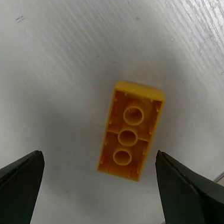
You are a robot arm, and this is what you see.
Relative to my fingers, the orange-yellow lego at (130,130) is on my right.
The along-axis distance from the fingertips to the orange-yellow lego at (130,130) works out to 14 mm.
